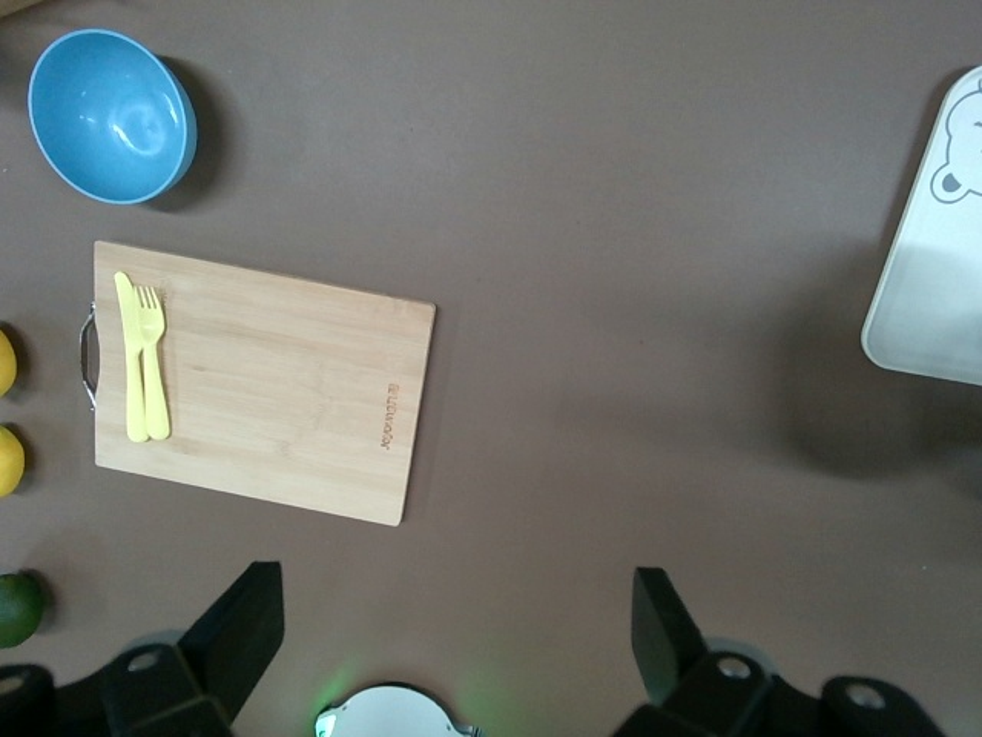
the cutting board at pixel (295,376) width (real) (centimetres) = 32.3
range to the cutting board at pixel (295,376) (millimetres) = 585
